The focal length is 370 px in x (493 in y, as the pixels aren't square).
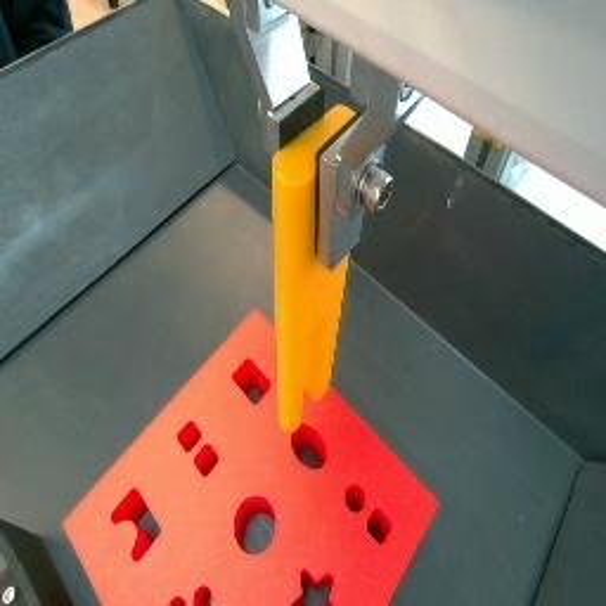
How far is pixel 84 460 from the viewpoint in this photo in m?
0.384

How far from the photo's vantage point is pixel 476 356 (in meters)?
0.428

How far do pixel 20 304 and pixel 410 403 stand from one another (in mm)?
467

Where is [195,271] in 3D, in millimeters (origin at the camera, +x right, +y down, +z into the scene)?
(-135, -32, 495)

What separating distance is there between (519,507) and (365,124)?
1.239 ft

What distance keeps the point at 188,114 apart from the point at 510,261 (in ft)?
1.459

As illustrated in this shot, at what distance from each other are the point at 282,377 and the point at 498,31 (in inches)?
6.18

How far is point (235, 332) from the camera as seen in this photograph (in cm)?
39.4

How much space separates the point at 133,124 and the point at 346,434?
16.08 inches

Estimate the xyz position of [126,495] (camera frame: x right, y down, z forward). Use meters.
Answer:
(-0.150, 0.128, 0.324)

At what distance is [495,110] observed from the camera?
0.216ft

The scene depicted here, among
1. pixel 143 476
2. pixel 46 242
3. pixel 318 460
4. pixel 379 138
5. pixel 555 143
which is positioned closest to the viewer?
pixel 555 143

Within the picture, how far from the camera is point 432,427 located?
1.315 ft

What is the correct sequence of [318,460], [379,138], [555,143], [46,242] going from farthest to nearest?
[46,242] → [318,460] → [379,138] → [555,143]

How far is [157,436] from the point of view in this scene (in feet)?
1.133

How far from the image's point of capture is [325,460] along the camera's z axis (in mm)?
348

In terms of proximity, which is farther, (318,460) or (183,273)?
(183,273)

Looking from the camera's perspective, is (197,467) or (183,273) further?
(183,273)

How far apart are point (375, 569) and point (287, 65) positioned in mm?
290

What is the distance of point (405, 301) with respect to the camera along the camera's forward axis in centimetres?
46.9

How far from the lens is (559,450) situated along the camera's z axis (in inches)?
15.32

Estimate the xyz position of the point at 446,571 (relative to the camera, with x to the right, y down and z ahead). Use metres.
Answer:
(0.140, 0.188, 0.340)

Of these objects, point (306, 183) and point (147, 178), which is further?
point (147, 178)
